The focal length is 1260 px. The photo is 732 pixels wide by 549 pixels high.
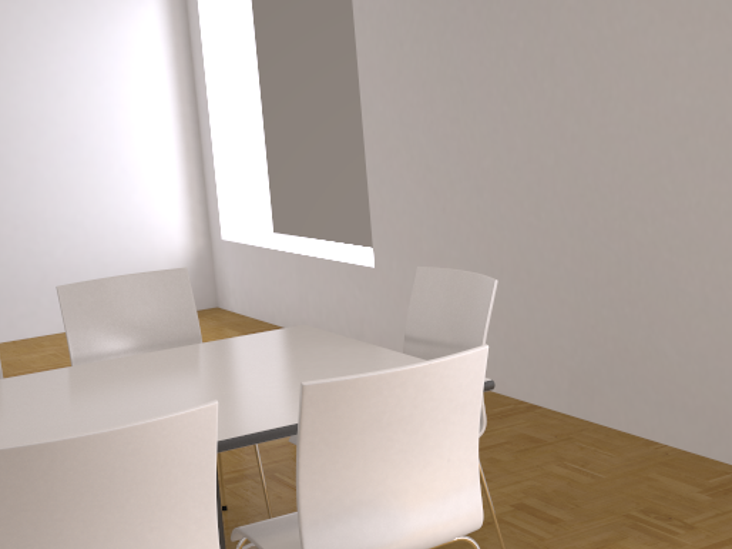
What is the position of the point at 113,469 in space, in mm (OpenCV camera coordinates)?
(-489, 380, 2513)

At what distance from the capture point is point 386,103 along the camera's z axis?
6.77 meters

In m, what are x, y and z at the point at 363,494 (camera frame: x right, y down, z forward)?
(0.00, 0.49, 2.85)

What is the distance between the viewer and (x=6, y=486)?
2440 mm

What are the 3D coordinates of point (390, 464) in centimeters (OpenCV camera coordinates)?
(6, 43, 286)

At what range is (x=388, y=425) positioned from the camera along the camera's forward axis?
2.81m

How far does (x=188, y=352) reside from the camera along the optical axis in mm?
4168

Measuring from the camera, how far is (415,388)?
2.80 meters

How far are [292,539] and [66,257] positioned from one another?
20.4 feet

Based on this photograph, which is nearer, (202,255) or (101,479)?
(101,479)

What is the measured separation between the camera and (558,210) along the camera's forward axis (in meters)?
5.52

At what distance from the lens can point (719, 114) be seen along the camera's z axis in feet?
14.9

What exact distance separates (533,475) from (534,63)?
72.2 inches

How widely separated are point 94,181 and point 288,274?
5.55 ft

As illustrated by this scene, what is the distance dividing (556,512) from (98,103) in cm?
554

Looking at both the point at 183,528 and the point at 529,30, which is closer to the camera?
the point at 183,528

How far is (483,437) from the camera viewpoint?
215 inches

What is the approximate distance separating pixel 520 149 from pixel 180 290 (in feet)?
6.01

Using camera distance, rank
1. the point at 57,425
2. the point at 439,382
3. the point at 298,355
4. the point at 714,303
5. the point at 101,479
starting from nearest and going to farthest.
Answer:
the point at 101,479, the point at 439,382, the point at 57,425, the point at 298,355, the point at 714,303

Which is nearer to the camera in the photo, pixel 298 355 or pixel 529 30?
pixel 298 355

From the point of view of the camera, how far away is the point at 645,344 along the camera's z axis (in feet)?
16.8

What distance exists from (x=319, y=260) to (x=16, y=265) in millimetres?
2300

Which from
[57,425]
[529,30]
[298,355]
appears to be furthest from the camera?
[529,30]
